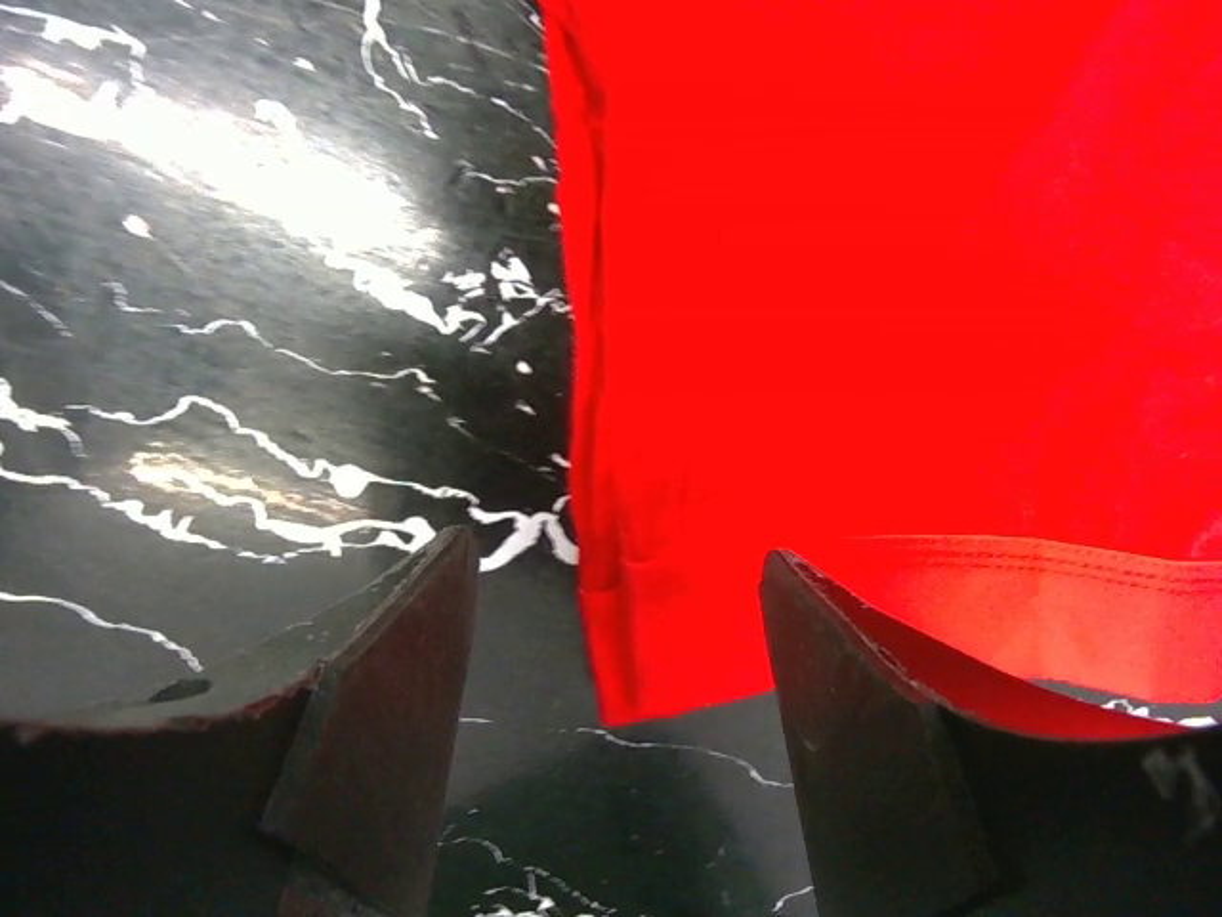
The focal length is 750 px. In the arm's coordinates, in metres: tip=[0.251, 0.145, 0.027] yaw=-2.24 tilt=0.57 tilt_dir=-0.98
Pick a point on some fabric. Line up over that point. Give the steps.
Fabric: at (892, 247)
Where the gripper would land: (597, 534)
Error right in the image ≈ 0.059 m
Error up in the image ≈ 0.059 m
Image right, in the arm's axes = (cos(yaw), sin(yaw)) = (cos(-2.24), sin(-2.24)) = (-0.620, -0.784)
Image up, in the arm's axes = (-sin(yaw), cos(yaw)) = (0.784, -0.620)
Move = error right × image right + error up × image up = 0.059 × (-0.620, -0.784) + 0.059 × (0.784, -0.620) = (0.010, -0.083) m
New position = tip + move = (0.251, 0.145) + (0.010, -0.083) = (0.261, 0.062) m
Distance to move = √(0.010² + (-0.083)²) = 0.084 m
Lined up already (within 0.02 m)? 0.084 ≥ 0.02, so no
